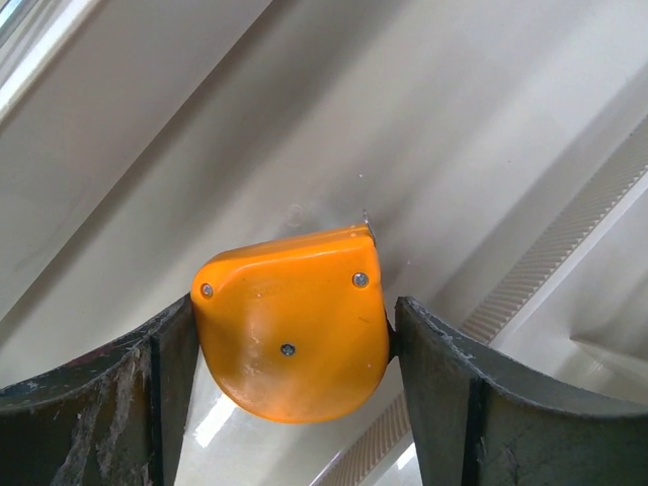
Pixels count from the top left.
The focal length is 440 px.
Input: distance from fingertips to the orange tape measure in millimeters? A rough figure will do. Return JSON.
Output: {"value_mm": 22}
